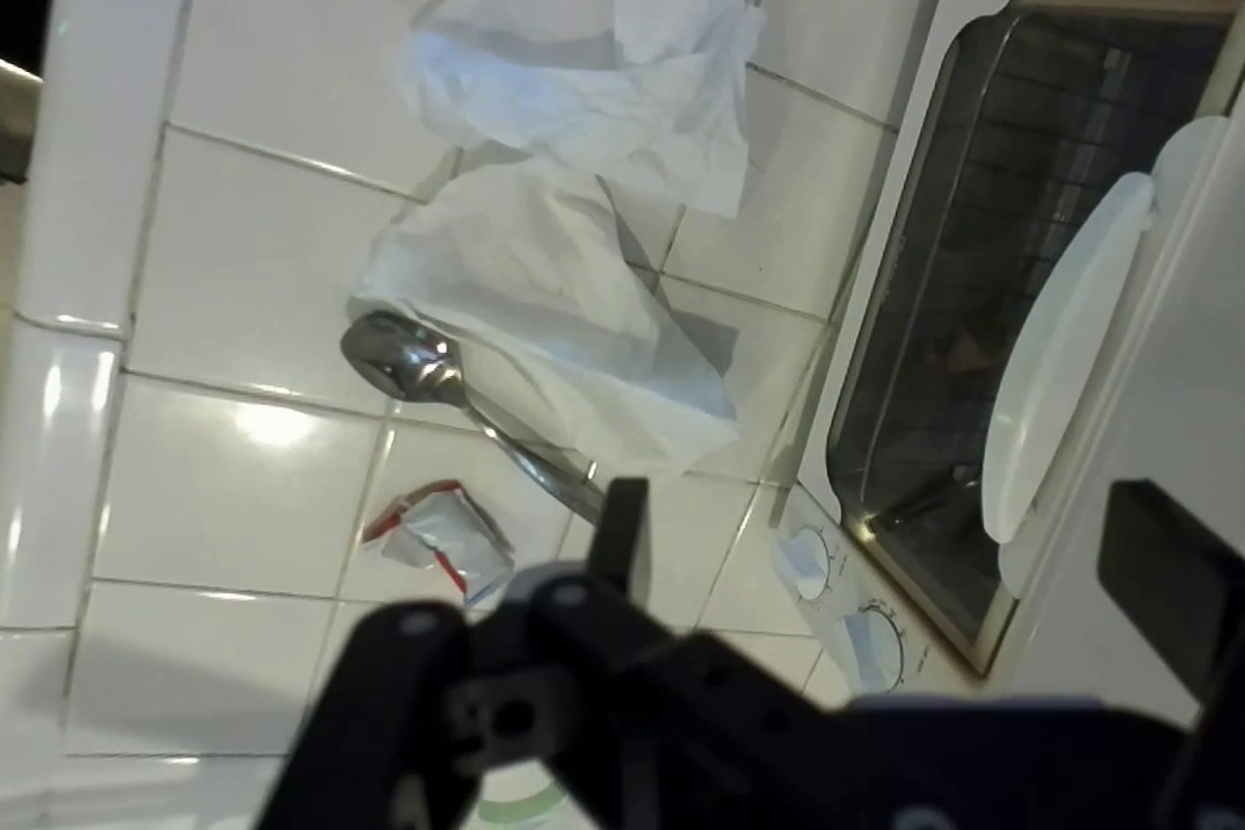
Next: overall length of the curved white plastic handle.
The estimate for the length of the curved white plastic handle is 0.140 m.
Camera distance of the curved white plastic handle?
The curved white plastic handle lies at roughly 0.294 m from the camera.
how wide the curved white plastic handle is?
For the curved white plastic handle, the width is 0.027 m.
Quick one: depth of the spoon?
The distance between the lens and the spoon is 0.394 m.
